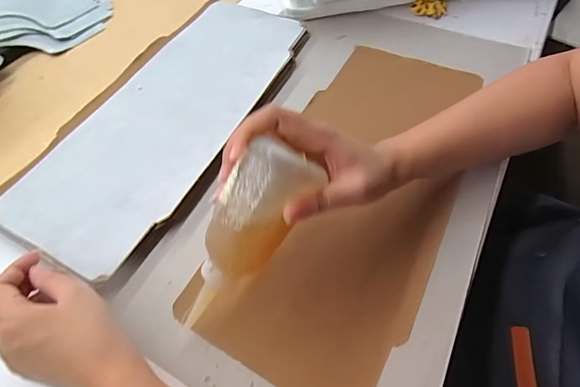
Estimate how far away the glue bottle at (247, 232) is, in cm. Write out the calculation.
Opposite edges: (306, 157), (184, 324)
Physical span ≈ 15.2 cm
Apparent span = √((306 − 184)² + (324 − 157)²) = 207 px
Focal length ≈ 380 px
Depth = focal length × physical span ÷ apparent span = 380 × 15.2 ÷ 207 = 27.9 cm
